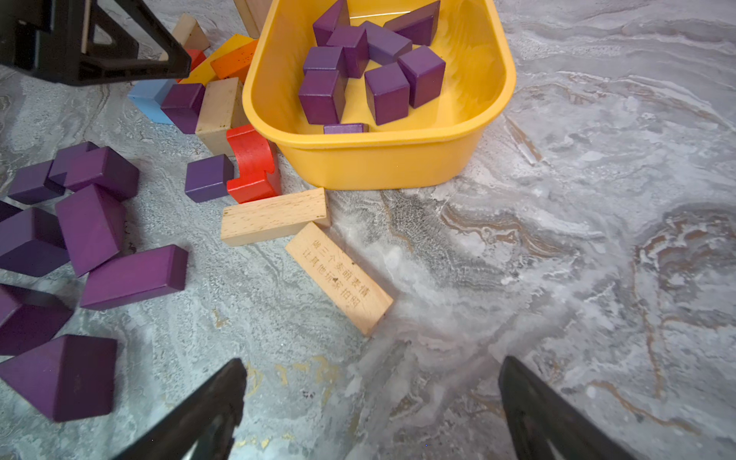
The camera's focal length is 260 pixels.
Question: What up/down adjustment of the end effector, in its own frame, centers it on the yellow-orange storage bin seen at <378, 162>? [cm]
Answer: 4.9 up

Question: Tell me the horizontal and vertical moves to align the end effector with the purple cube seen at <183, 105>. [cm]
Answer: 16.0 left, 7.5 up

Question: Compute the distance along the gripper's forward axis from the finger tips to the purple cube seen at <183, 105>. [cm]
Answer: 17.6

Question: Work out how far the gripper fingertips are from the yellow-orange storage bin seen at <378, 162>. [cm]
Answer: 10.7

